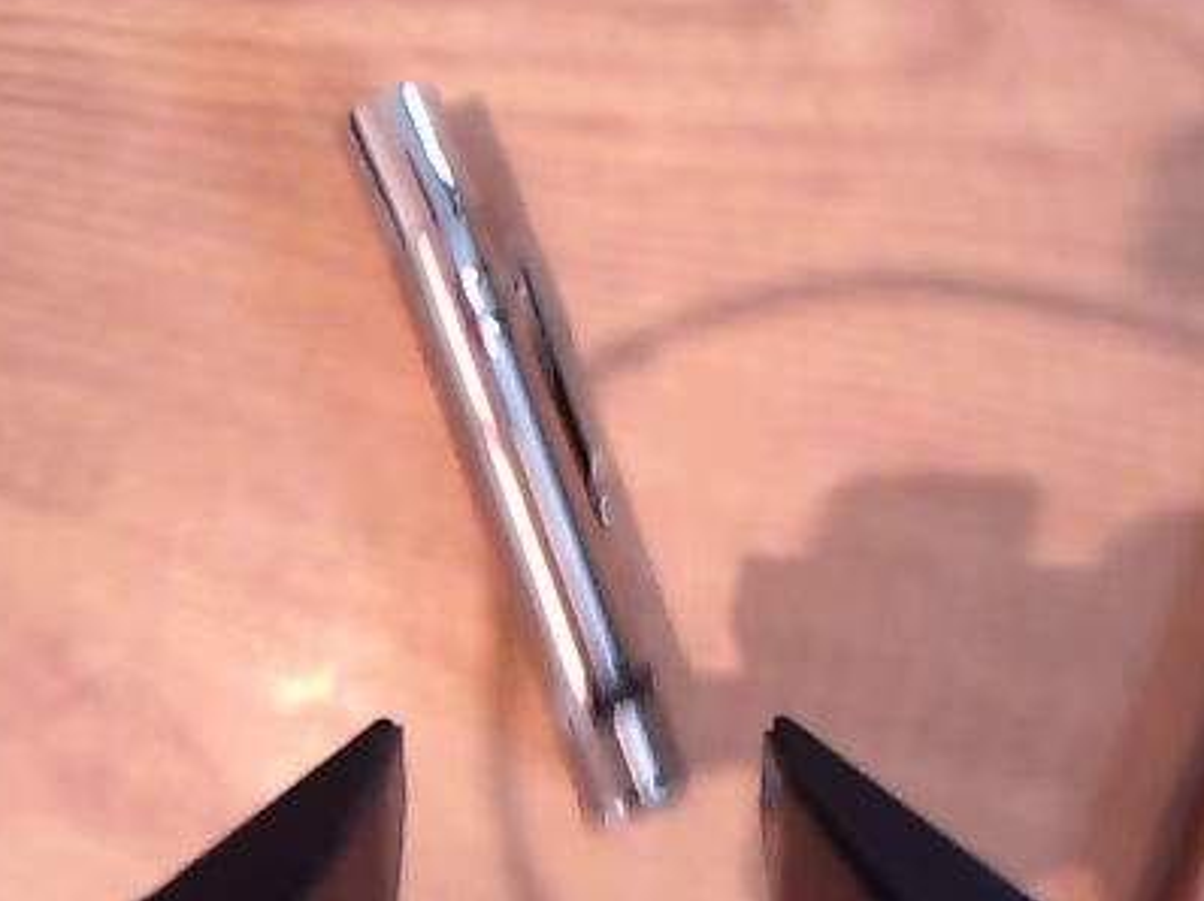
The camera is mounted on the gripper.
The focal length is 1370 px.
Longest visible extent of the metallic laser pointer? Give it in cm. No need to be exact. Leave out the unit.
11
